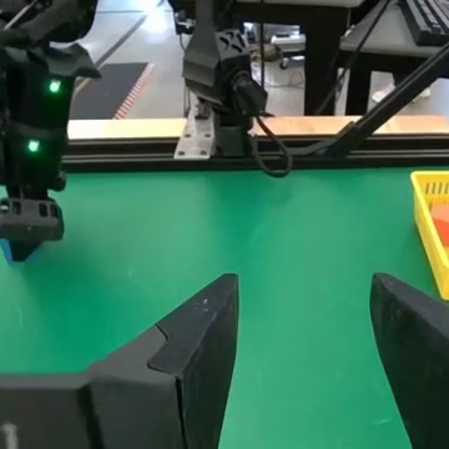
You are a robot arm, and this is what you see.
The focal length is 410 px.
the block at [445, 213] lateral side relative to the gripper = right
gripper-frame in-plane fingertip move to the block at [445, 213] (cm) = 17.8 right; 7.6 down
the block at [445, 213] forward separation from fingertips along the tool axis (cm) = 31.3
